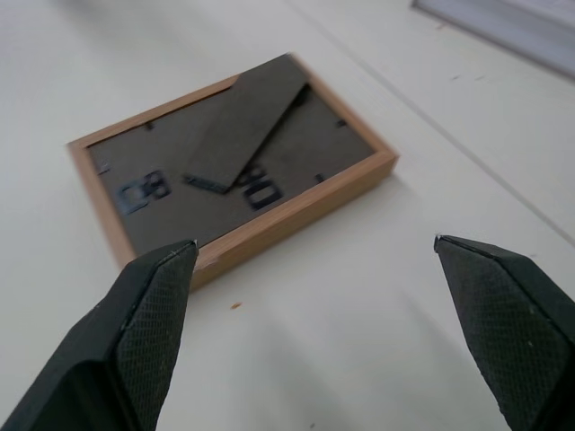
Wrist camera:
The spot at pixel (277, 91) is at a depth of 24.2 centimetres.
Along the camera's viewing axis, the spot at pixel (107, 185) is 20.5 centimetres out.
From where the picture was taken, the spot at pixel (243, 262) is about 20.4 centimetres away.
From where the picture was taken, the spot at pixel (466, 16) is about 32.7 centimetres away.
